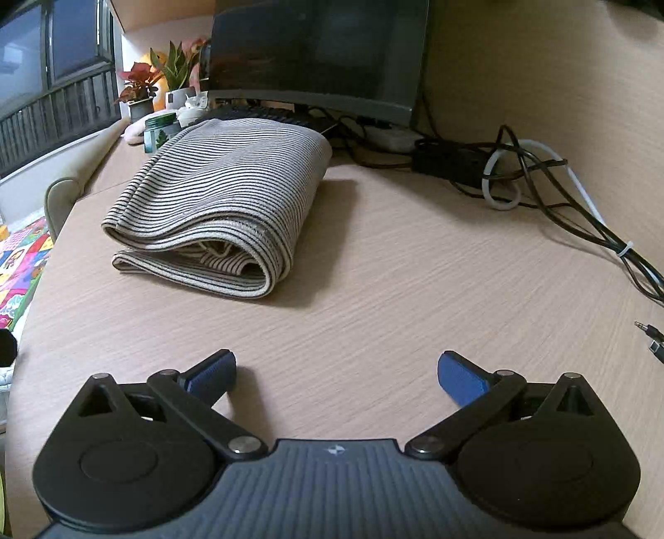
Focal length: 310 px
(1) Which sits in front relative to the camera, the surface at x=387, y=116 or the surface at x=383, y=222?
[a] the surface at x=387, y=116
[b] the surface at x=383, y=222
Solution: a
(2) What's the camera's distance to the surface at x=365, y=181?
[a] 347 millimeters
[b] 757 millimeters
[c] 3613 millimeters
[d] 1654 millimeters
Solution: a
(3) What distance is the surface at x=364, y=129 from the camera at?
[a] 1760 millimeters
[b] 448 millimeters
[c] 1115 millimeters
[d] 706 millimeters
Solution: b
